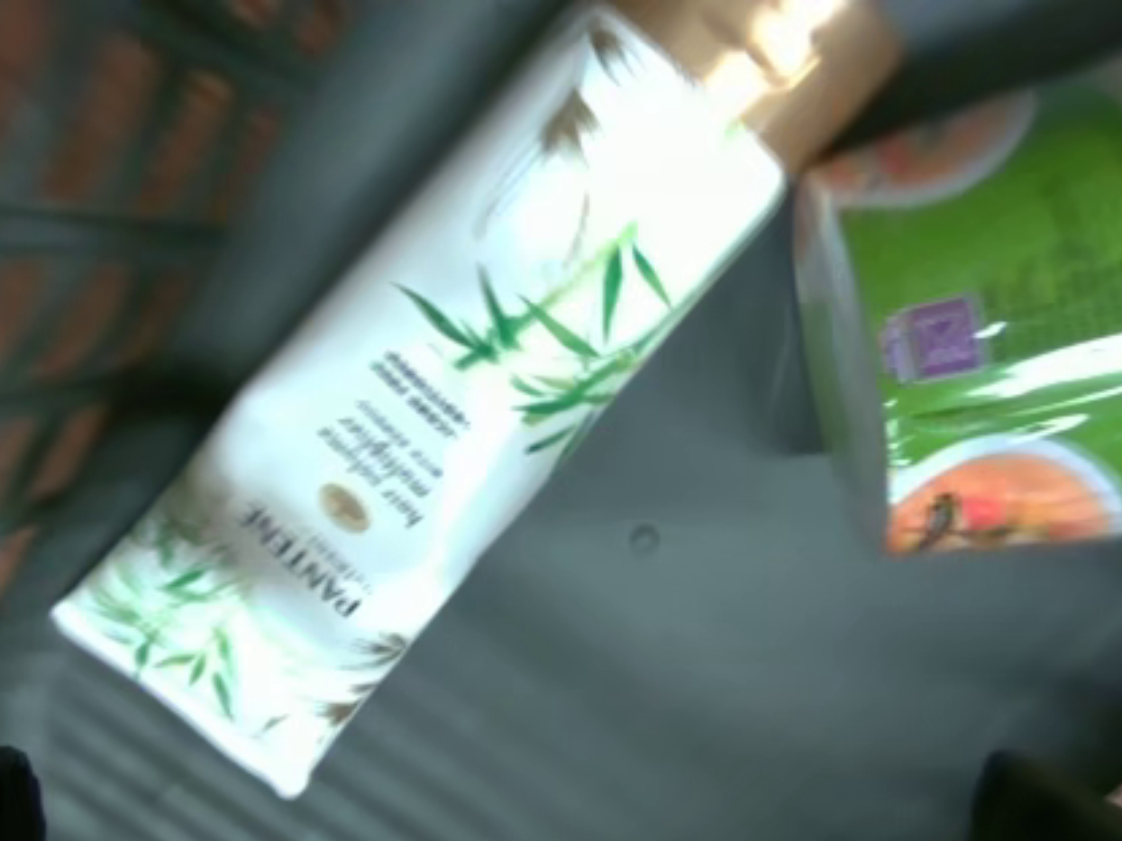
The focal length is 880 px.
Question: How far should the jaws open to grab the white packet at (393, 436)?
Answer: ~5.4 centimetres

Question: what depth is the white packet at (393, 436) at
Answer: ~16.9 centimetres

